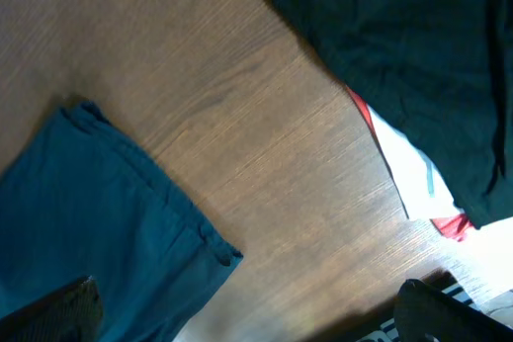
Along the approach axis only, how far from the fingertips to the black garment at (454, 64)?
23.7 centimetres ahead.
Is the black garment at (454, 64) rightward of where the gripper currently is? Write 1 for yes and 0 for no.
1
